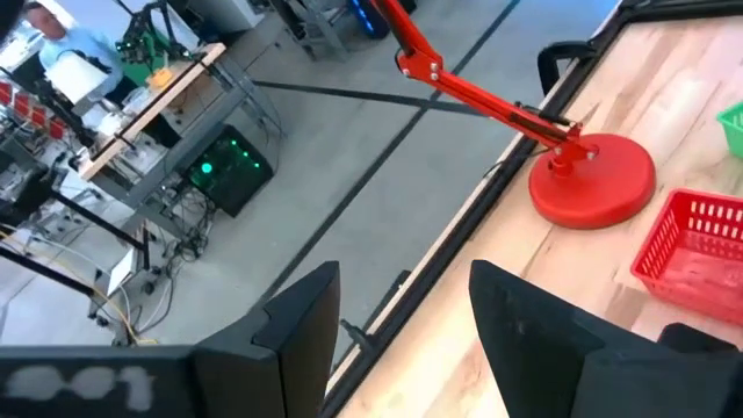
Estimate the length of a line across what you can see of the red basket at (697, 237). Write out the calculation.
Physical span: about 11.7 cm
Edge pixels: (685, 306), (704, 193)
Apparent span = sqrt((704 - 685)^2 + (306 - 193)^2) = 115 px
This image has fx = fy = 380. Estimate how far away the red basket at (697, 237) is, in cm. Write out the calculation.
Depth = focal length * physical span / apparent span = 380 * 11.7 / 115 = 38.7 cm
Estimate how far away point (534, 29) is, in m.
2.401
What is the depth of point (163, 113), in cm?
274.9
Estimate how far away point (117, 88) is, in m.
2.804
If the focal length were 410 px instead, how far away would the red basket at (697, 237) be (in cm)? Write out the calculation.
Depth = focal length * physical span / apparent span = 410 * 11.7 / 115 = 41.7 cm
